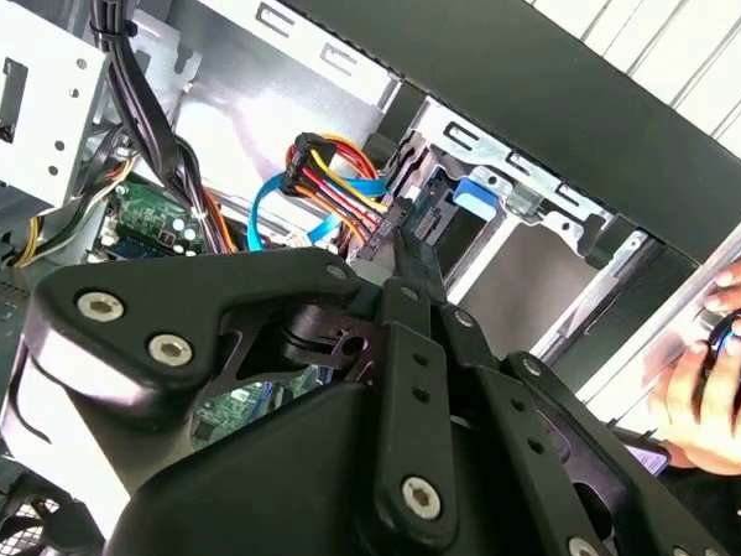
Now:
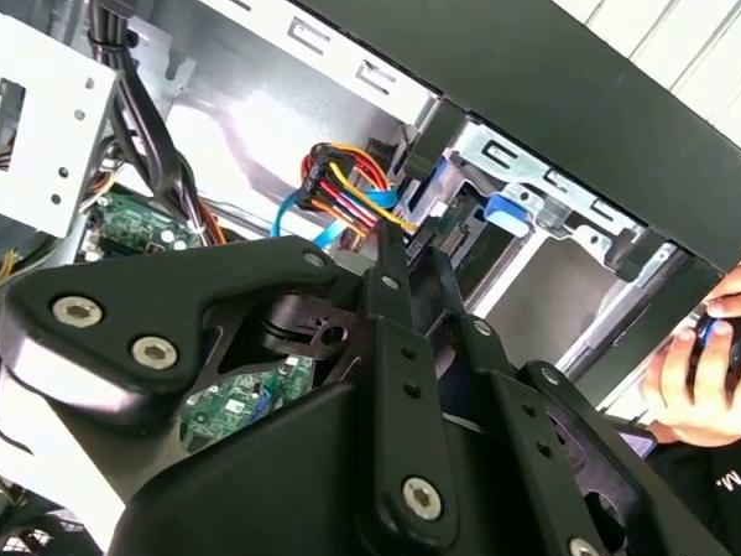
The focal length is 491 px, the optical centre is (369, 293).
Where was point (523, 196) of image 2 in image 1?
[491, 180]
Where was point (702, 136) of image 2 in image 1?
[664, 121]
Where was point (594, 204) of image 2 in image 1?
[559, 189]
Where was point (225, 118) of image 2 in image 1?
[236, 114]
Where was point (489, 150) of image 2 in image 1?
[450, 131]
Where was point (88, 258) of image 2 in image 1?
[104, 242]
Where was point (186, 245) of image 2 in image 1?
[195, 234]
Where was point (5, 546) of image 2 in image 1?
[18, 512]
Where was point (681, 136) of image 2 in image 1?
[642, 121]
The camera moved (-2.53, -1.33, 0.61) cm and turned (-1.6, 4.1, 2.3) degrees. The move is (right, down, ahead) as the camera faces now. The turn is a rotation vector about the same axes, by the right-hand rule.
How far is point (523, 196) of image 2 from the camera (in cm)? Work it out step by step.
Match in image 1: (491, 180)
Lens distortion: small
Corrected for the turn = (491, 180) rotated by (1.6, -4.1, -2.3) degrees = (450, 163)
Parallax in x = 450 - 523 = -73 px
Pixels from centre = 450 - 369 = 81 px
Depth = (focal length * move right - pixels from centre * move ahead) / parallax = (491 * (-2.53) - 81 * 0.61) / (-73) = (-1242.23 - 49.41) / (-73) = -1291.64 / (-73) = 17.7 cm
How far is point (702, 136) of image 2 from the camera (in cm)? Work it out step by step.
Match in image 1: (664, 121)
Lens distortion: small
Corrected for the turn = (664, 121) rotated by (1.6, -4.1, -2.3) degrees = (614, 102)
Parallax in x = 614 - 702 = -88 px
Pixels from centre = 614 - 369 = 245 px
Depth = (focal length * move right - pixels from centre * move ahead) / parallax = (491 * (-2.53) - 245 * 0.61) / (-88) = (-1242.23 - 149.45) / (-88) = -1391.68 / (-88) = 15.8 cm
